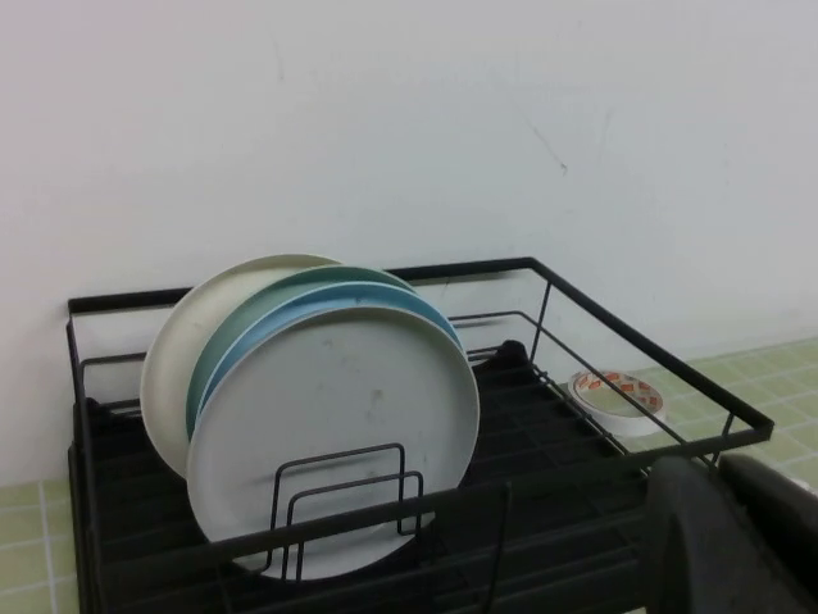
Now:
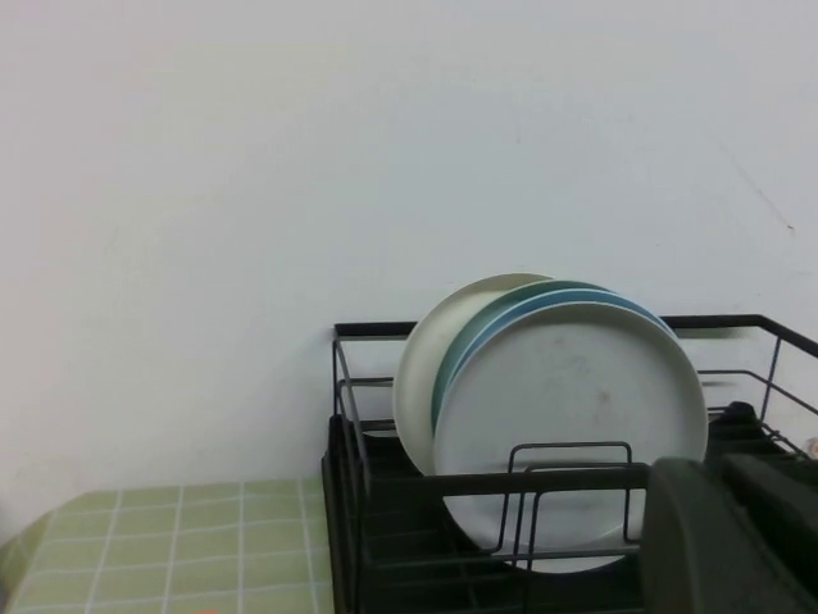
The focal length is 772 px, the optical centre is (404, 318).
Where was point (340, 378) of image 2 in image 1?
[80, 361]
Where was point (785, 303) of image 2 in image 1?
[556, 245]
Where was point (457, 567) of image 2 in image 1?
[222, 592]
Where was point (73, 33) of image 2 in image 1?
out of view
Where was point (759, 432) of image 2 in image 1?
[531, 375]
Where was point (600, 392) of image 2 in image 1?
[374, 388]
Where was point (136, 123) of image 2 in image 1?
out of view
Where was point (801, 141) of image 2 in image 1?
[578, 82]
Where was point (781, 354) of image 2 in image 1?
[550, 298]
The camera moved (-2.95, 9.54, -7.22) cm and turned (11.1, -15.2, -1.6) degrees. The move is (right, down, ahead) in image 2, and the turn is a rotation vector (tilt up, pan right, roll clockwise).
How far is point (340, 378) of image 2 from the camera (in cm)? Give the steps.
Same point in image 1: (80, 361)
Lens distortion: small
Corrected for the turn = (80, 361) rotated by (-11.1, 15.2, 1.6) degrees = (293, 501)
Parallax in y = 501 - 378 = 123 px
Pixels from centre = 501 - 318 = 183 px
Depth = (focal length * move down - pixels from centre * move ahead) / parallax = (772 * 9.54 - 183 * (-7.22)) / 123 = (7364.88 - (-1321.26)) / 123 = 8686.14 / 123 = 70.6 cm
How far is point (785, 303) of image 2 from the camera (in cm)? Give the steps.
Same point in image 1: (556, 245)
Lens distortion: small
Corrected for the turn = (556, 245) rotated by (-11.1, 15.2, 1.6) degrees = (787, 404)
Parallax in y = 404 - 303 = 101 px
Pixels from centre = 404 - 318 = 86 px
Depth = (focal length * move down - pixels from centre * move ahead) / parallax = (772 * 9.54 - 86 * (-7.22)) / 101 = (7364.88 - (-620.92)) / 101 = 7985.8 / 101 = 79.1 cm
